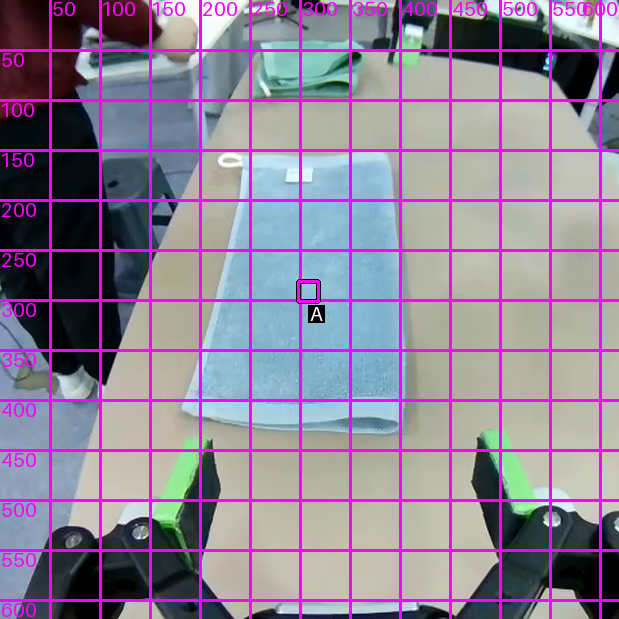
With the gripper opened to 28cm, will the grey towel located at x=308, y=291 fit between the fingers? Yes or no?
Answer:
yes
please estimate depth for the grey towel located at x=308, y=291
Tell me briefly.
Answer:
Approximately 44.7cm.
